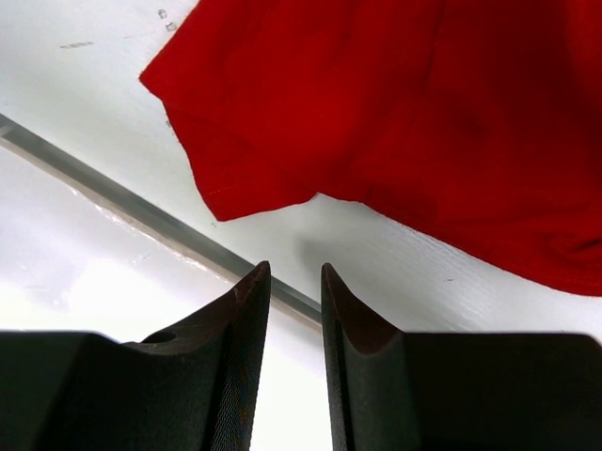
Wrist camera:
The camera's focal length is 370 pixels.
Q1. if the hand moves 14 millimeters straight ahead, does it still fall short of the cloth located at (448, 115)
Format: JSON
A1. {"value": true}

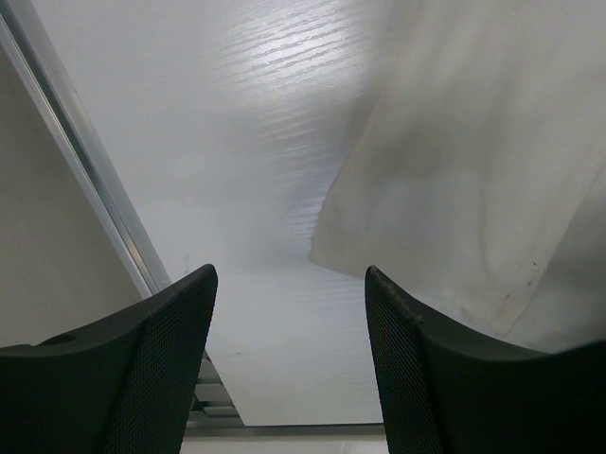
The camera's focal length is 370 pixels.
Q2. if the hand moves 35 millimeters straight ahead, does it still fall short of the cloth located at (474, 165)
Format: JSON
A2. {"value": true}

